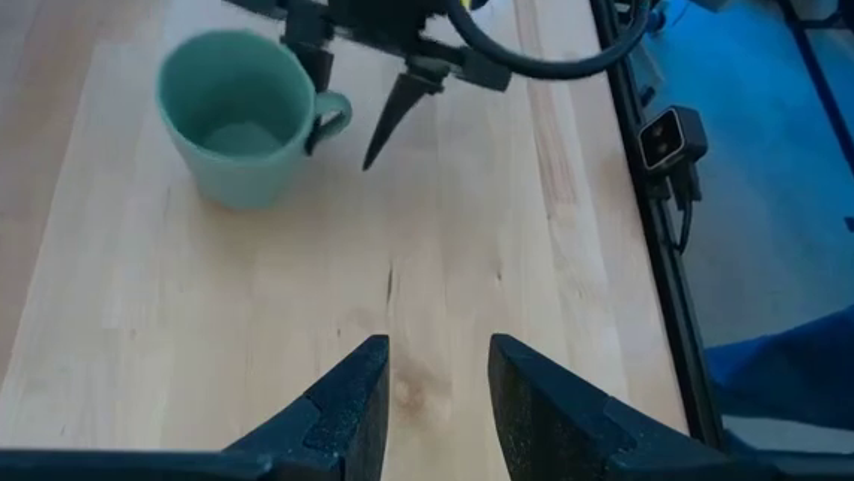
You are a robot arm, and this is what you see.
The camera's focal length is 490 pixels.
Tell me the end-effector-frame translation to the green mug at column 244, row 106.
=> Left: 4.7 in, up: 1.8 in and forward: 10.8 in.
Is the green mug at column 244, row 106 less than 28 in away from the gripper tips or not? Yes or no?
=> Yes.
